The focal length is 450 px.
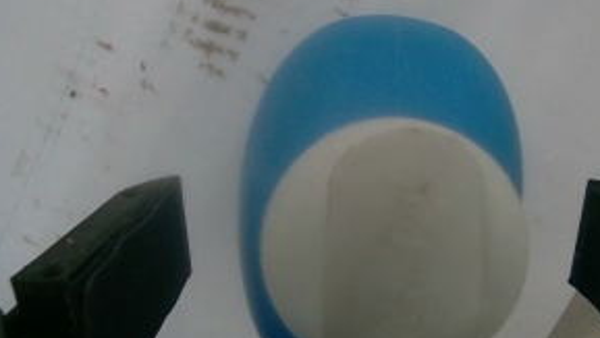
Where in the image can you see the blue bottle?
(383,104)

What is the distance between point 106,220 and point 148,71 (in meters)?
0.18

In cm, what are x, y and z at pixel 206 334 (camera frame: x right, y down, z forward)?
(-5.2, 9.4, 26.1)

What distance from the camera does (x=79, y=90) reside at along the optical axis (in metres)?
0.25

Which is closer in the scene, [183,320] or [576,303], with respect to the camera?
[183,320]

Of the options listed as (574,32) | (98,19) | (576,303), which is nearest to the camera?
(574,32)

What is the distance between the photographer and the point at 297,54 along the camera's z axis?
0.750ft

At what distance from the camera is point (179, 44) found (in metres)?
0.24

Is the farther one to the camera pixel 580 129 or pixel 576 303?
pixel 576 303

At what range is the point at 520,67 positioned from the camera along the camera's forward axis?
0.22 metres

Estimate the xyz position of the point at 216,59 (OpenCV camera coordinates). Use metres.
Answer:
(-0.043, -0.058, 0.240)

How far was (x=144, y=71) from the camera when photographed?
0.806 ft

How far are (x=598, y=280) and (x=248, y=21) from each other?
20.0 cm

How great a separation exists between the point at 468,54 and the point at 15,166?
0.826ft

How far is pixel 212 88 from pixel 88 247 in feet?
0.59

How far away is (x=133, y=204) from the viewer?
3.35 inches

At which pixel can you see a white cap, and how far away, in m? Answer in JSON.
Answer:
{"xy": [397, 245], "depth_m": 0.047}

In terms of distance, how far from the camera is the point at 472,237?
47 millimetres

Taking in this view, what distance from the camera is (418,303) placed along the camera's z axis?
0.05m
